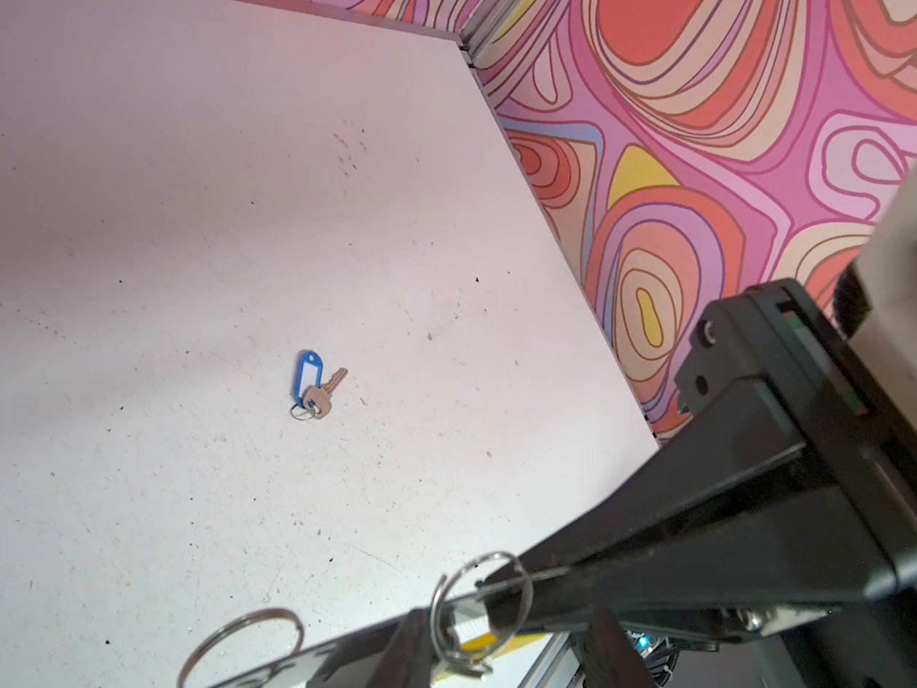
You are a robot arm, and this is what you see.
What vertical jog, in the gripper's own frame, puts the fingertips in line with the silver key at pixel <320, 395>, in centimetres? 13.0 centimetres down
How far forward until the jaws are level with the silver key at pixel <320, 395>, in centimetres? 31.4 centimetres
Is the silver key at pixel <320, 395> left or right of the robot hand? left
